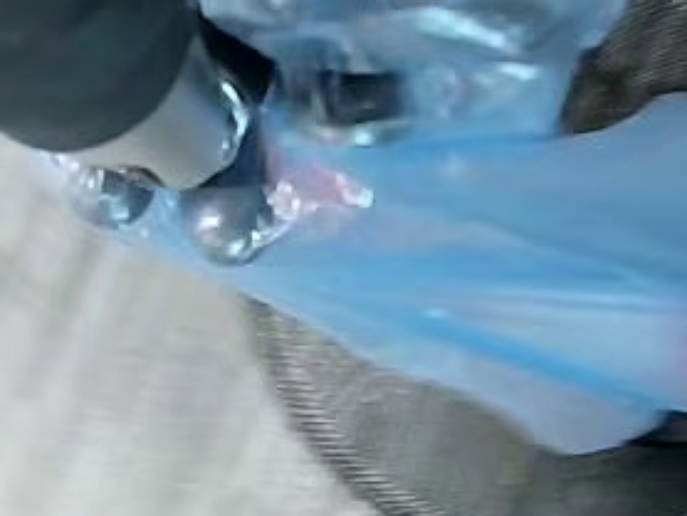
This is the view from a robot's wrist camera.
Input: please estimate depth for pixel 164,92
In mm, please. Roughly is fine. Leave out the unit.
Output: 85
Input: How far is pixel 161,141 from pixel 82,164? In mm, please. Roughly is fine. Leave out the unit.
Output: 14
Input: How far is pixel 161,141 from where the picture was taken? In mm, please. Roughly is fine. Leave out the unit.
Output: 96
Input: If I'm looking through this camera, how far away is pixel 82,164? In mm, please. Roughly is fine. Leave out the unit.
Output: 102
